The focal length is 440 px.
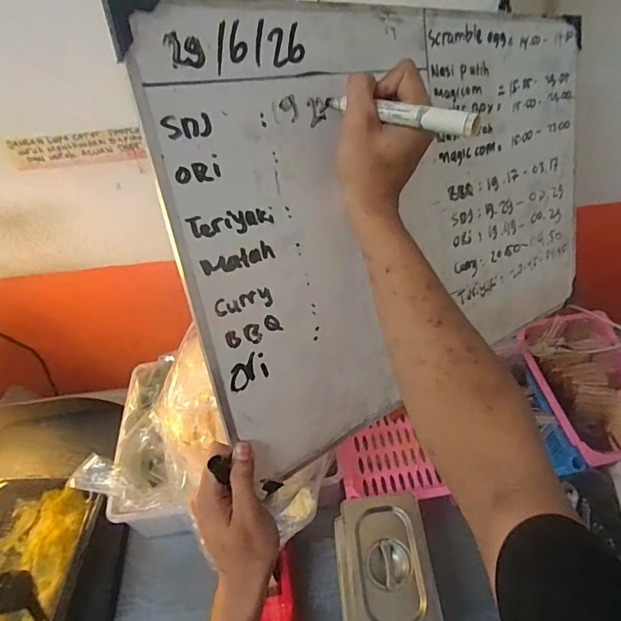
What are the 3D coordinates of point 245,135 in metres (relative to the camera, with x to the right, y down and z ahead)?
(-0.048, -0.133, 0.338)

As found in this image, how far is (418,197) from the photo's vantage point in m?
0.465

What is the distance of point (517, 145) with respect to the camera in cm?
53.5

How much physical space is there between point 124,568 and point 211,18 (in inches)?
30.58

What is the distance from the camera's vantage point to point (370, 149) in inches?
13.27

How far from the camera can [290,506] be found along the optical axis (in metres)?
0.638

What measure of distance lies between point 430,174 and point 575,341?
0.569 metres

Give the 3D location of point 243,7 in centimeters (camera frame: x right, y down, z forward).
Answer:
(-4.7, -21.8, 32.0)

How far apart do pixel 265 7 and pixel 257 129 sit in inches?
3.41

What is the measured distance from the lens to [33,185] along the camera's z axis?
0.816 metres

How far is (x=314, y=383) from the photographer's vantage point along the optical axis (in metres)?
0.415

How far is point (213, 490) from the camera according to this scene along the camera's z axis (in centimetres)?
36.5

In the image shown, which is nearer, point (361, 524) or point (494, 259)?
point (494, 259)

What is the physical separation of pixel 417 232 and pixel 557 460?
20.77 inches

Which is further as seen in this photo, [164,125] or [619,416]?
[619,416]

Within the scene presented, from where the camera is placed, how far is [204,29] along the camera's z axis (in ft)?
1.008

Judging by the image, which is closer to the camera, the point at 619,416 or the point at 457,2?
the point at 457,2

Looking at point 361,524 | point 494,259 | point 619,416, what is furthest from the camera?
point 619,416

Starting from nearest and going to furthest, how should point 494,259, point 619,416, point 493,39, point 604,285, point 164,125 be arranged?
point 164,125, point 493,39, point 494,259, point 619,416, point 604,285

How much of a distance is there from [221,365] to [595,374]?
2.397ft

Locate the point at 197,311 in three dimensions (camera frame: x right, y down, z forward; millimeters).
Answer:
(-85, 1, 342)

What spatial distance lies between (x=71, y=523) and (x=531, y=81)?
941 millimetres

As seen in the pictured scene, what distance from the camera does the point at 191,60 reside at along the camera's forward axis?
0.306 meters
